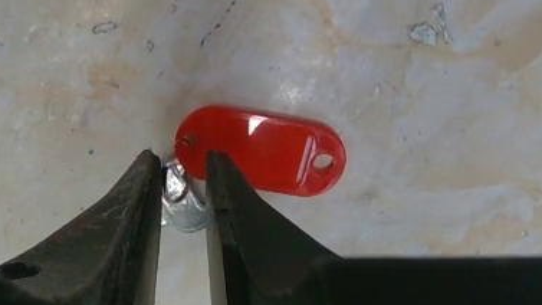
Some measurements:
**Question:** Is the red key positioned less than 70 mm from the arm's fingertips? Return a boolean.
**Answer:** True

